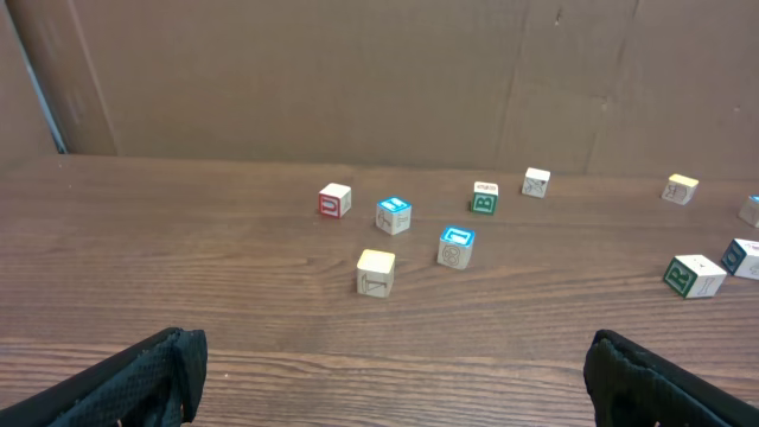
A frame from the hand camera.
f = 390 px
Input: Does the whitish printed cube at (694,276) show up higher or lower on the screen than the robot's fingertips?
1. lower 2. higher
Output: 2.
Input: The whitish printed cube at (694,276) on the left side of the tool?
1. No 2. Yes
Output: 1.
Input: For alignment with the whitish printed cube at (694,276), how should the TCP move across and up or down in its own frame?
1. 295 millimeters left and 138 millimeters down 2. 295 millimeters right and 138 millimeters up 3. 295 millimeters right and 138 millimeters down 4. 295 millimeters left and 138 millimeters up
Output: 3.
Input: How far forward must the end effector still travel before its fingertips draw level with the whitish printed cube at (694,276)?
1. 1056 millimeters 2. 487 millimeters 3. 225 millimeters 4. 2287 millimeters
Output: 3.
